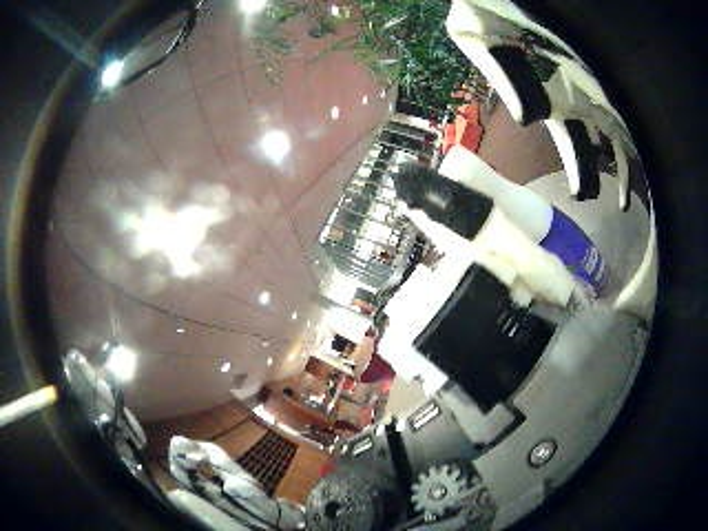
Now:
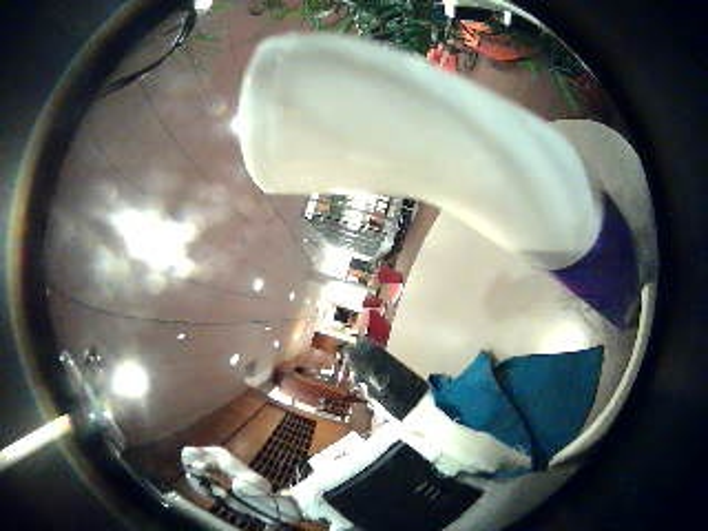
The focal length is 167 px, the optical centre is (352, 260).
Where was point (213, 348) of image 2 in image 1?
[207, 350]
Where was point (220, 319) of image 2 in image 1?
[219, 324]
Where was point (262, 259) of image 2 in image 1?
[271, 272]
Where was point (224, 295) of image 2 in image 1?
[229, 301]
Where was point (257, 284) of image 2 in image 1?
[263, 296]
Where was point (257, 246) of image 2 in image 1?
[270, 260]
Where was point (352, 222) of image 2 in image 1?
[363, 252]
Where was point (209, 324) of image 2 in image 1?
[208, 325]
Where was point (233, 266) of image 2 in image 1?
[243, 275]
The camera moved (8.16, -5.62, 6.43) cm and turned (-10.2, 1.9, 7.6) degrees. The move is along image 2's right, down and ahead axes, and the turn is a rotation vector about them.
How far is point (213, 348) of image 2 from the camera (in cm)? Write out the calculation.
In image 1: (207, 350)
Lens distortion: too large to triangulate
Depth ≈ 227.2 cm
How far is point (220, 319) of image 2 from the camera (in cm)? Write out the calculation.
In image 1: (219, 324)
Lens distortion: too large to triangulate
Depth ≈ 239.3 cm
